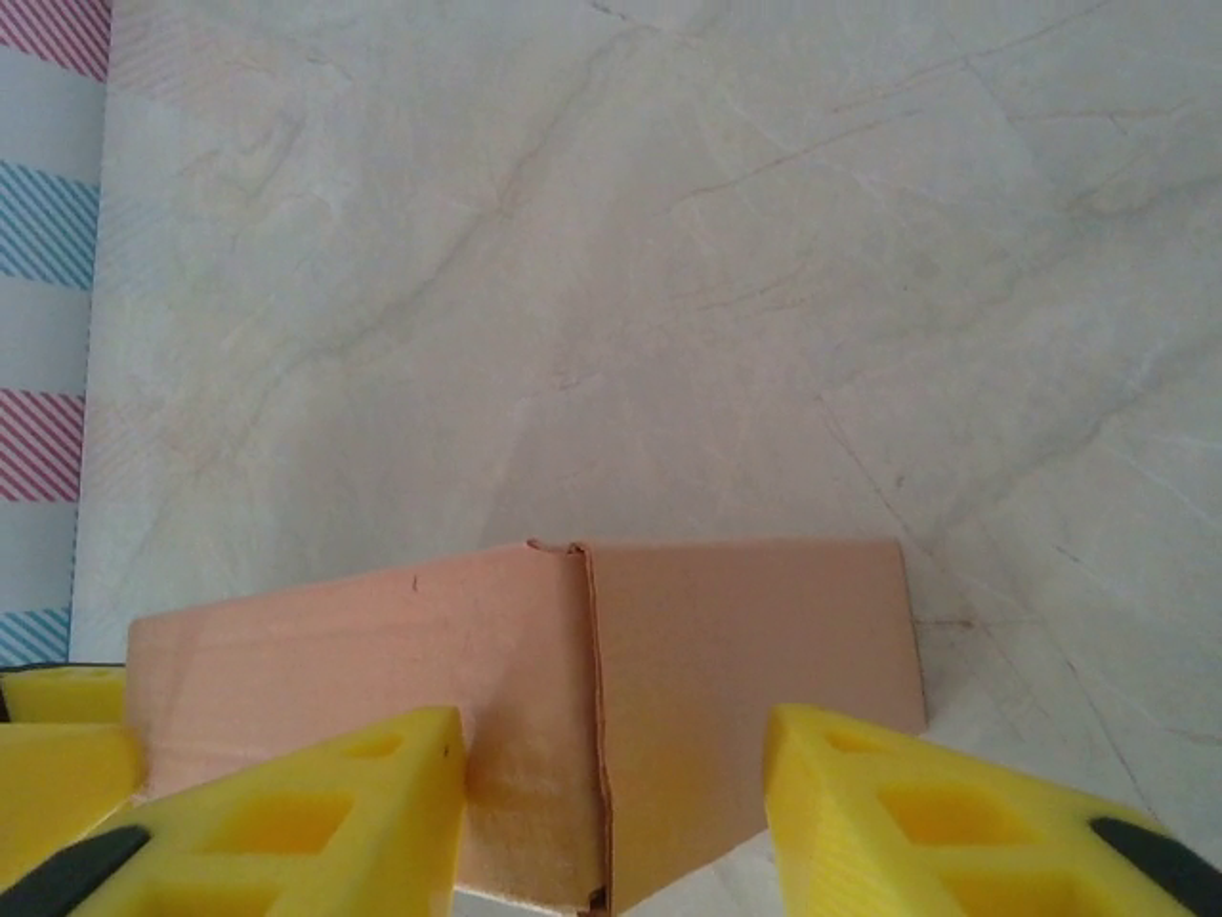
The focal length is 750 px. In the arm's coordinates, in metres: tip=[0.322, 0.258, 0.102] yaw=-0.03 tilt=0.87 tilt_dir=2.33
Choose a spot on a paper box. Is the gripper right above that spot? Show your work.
Paper box: pixel (726, 650)
Where the gripper would land: (614, 744)
Gap right in the image: about 0.007 m
Gap up in the image: about 0.010 m
Image right, in the arm's axes = (cos(yaw), sin(yaw)) = (cos(-0.03), sin(-0.03)) = (1.000, -0.030)
Image up, in the arm's axes = (-sin(yaw), cos(yaw)) = (0.030, 1.000)
Move = gap right * image right + gap up * image up = 0.007 * (1.000, -0.030) + 0.010 * (0.030, 1.000) = (0.007, 0.010) m
New position = tip + move = (0.322, 0.258) + (0.007, 0.010) = (0.329, 0.268) m
Distance to move = sqrt(0.007^2 + 0.010^2) = 0.012 m
Lined up (within 0.02 m)? 0.012 < 0.02, so yes
